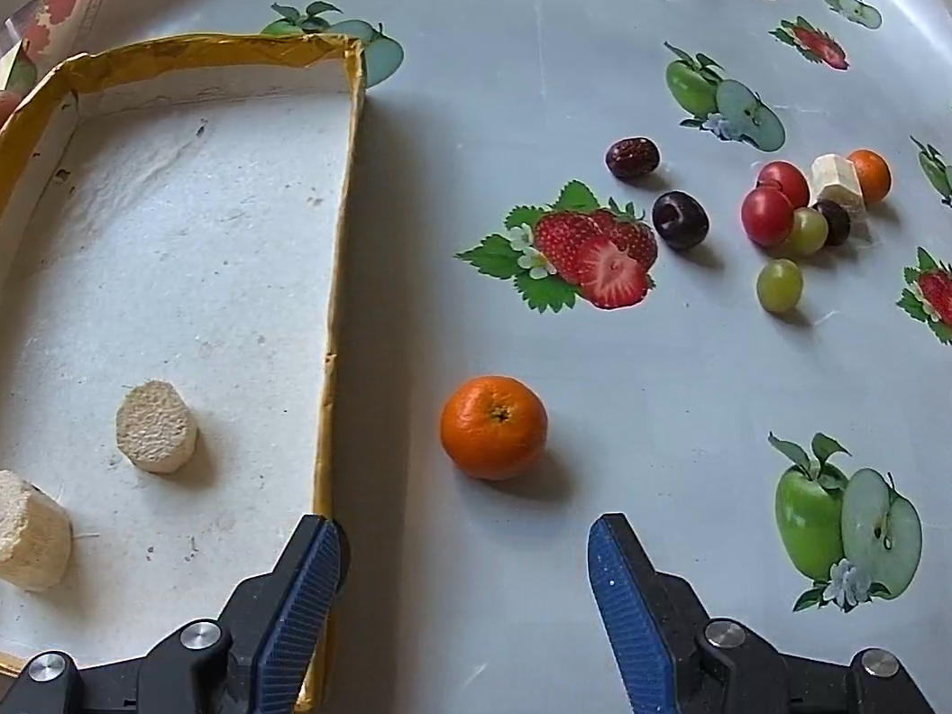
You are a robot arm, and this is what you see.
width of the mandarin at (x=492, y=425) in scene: 3.6 cm
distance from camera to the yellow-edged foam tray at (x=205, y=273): 21.9 cm
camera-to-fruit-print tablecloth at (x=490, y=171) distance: 25.8 cm
